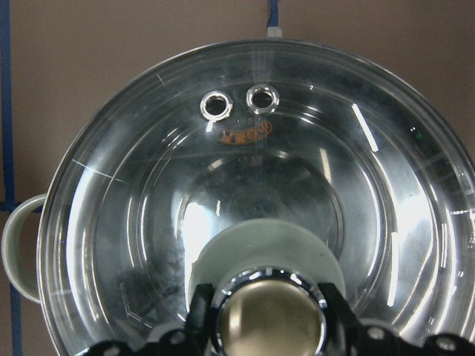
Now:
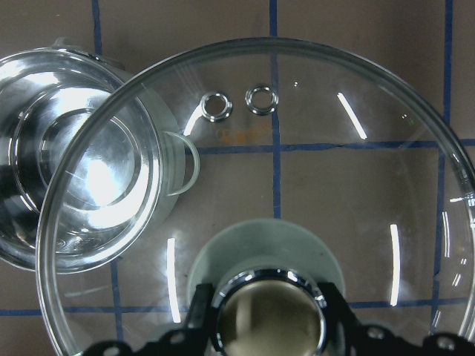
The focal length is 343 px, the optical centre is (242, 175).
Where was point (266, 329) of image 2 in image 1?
moved
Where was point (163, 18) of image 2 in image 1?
[380, 11]
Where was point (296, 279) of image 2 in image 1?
moved
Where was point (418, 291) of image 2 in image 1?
out of view
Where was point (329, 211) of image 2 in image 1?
out of view
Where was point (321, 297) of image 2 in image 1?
moved
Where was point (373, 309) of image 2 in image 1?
out of view
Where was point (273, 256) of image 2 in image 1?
moved
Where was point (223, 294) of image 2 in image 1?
moved
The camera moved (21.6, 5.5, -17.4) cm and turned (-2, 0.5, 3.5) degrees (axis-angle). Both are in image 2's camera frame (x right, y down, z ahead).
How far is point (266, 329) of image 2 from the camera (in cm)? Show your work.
Same point in image 1: it moved, so can't triangulate
Depth by eye ≈ 12.7 cm
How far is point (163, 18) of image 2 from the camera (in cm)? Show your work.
Same point in image 1: (380, 11)
Lens distortion: small
Without the rotation = (380, 11) rotated by (2, -0.5, -3.5) degrees = (368, -12)
Parallax in x = 368 - 163 = 205 px
Pixels from centre = 368 - 242 = 126 px
Depth = (focal length * move right - pixels from centre * move ahead) / parallax = (343 * 21.6 - 126 * (-17.4)) / 205 = (7408.8 - (-2192.4)) / 205 = 9601.2 / 205 = 46.8 cm
